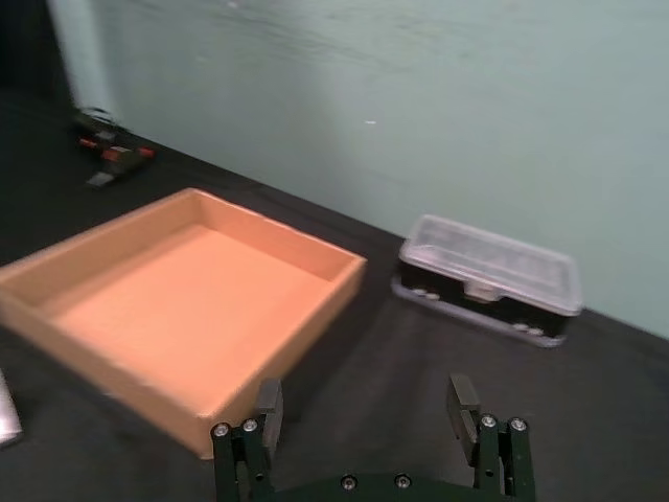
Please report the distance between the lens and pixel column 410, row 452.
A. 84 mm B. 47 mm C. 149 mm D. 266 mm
D
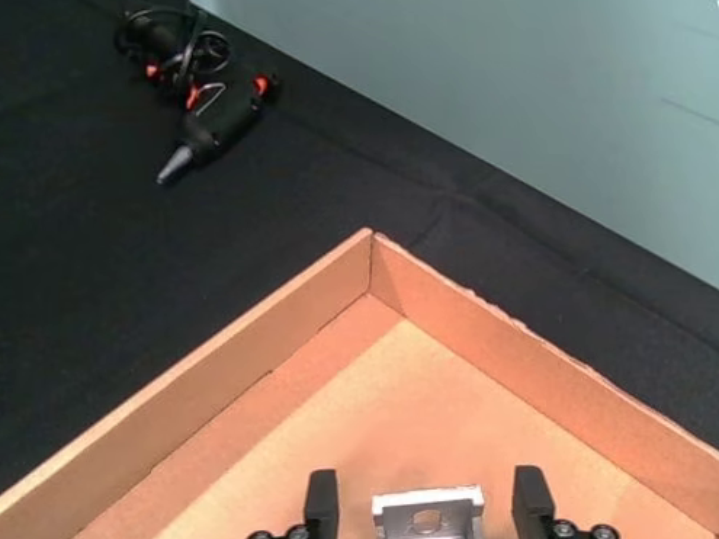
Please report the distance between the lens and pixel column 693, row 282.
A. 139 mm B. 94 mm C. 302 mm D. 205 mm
C
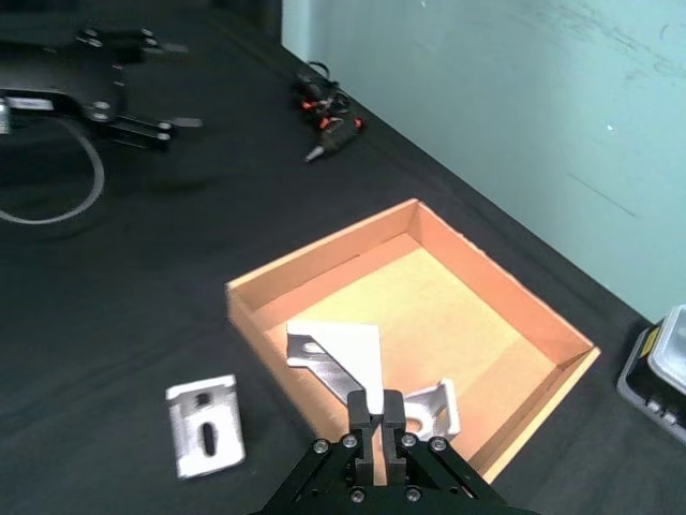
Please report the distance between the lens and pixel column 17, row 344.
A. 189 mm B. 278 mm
B
